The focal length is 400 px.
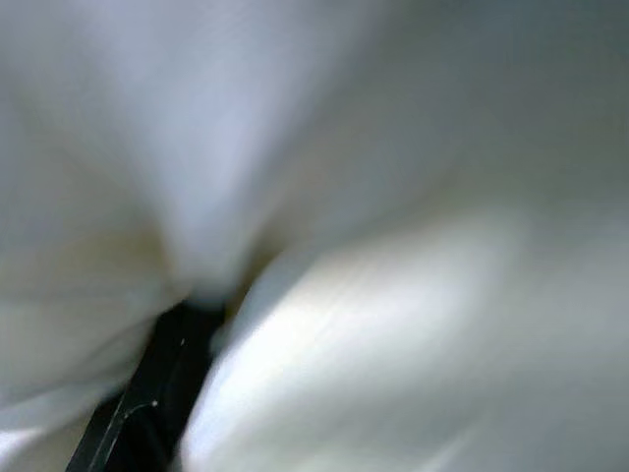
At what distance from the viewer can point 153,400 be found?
0.215ft

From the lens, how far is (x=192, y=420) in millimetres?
68

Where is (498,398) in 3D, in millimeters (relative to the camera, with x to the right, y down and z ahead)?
(37, 34, 80)

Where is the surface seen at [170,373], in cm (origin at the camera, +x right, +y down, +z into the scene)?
(-2.5, 2.4, 6.9)

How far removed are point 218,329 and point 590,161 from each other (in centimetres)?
8.1

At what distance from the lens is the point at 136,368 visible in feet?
0.246

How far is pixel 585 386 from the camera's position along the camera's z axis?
81mm

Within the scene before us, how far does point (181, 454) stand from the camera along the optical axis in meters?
0.068

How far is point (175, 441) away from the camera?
0.223 ft

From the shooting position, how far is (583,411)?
88mm

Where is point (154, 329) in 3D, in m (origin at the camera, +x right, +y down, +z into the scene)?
(-0.030, 0.018, 0.075)

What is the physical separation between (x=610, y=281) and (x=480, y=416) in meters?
0.036

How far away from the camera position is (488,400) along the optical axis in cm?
7.8

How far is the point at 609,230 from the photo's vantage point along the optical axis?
76 millimetres
